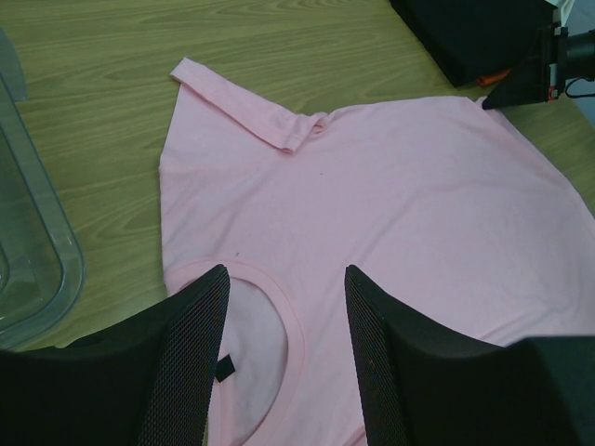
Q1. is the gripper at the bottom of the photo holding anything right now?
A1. no, the two dark fingers at the bottom are open with nothing gripped between them.

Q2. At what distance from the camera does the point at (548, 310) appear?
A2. 46.9 centimeters or so.

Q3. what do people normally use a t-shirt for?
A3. it's normally worn as clothing on the upper body.

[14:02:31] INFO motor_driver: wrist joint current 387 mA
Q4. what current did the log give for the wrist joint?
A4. 387 mA

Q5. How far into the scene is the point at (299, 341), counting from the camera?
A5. Approximately 35.3 centimeters.

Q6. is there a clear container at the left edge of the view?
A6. yes, there is

